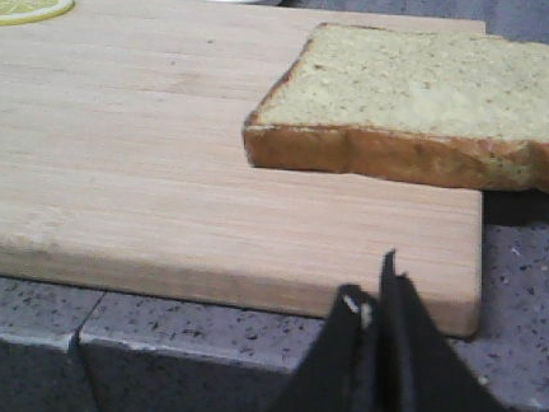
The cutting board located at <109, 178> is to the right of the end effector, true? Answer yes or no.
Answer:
no
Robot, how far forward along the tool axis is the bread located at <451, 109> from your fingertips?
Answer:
about 14.0cm
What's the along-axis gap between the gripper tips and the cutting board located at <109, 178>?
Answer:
about 11.7cm
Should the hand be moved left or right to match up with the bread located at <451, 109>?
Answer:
right
